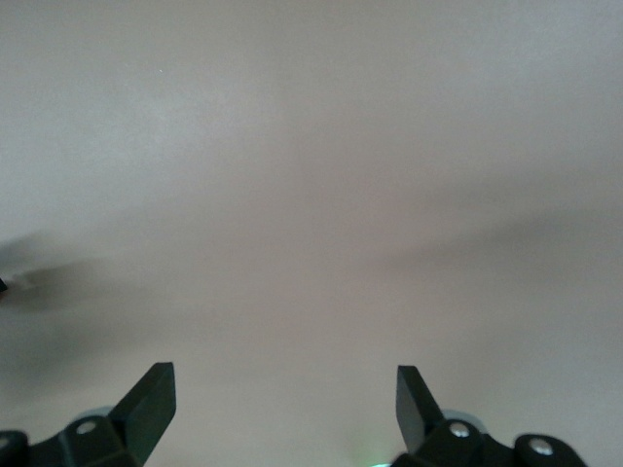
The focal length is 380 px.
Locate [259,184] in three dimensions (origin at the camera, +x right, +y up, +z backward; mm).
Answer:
(-75, 70, -518)

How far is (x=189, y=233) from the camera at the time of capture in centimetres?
54.0

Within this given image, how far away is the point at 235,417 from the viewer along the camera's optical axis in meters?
0.620

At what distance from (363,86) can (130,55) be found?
300mm

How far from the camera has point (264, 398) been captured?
60.9 cm

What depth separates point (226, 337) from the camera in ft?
1.908

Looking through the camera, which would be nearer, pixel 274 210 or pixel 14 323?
pixel 274 210

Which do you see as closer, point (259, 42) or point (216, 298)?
point (259, 42)

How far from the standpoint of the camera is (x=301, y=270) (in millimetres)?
549

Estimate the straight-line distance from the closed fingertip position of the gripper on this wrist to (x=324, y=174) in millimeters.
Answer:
377

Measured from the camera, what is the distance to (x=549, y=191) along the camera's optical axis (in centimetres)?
50.9

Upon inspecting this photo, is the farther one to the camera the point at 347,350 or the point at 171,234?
the point at 347,350

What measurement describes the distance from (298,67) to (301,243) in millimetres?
234

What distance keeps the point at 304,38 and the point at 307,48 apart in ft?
0.039

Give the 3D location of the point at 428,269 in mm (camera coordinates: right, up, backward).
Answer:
(166, -49, -544)

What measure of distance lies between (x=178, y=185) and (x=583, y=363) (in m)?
0.662

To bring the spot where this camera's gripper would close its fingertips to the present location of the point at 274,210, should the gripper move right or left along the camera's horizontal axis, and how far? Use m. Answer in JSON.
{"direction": "left", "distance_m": 0.044}

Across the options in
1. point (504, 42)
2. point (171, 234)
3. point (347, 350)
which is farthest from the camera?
point (347, 350)

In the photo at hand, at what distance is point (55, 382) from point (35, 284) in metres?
0.174

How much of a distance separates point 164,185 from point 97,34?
7.98 inches

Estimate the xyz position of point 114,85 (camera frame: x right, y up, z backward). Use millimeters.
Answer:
(-261, 196, -488)

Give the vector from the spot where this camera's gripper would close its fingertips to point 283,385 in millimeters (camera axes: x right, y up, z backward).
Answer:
(-38, -182, -437)

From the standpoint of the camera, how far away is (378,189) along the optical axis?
1.690 feet

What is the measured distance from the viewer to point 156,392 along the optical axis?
132mm

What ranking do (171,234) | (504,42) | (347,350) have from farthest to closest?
(347,350) → (171,234) → (504,42)

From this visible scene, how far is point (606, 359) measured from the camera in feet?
1.877

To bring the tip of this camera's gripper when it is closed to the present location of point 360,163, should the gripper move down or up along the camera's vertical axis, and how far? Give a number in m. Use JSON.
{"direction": "up", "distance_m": 0.155}
